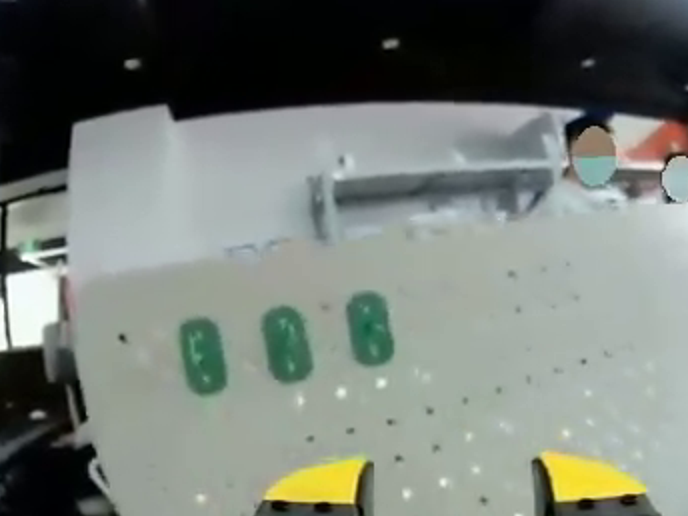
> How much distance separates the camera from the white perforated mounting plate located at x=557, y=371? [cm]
27.1 cm
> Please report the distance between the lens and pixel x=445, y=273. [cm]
26.8 cm
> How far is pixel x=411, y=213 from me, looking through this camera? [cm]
272.4 cm
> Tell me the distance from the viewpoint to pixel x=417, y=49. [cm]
249.6 cm
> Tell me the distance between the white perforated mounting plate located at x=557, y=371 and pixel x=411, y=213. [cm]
249.8 cm
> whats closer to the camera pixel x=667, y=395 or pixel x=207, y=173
pixel x=667, y=395
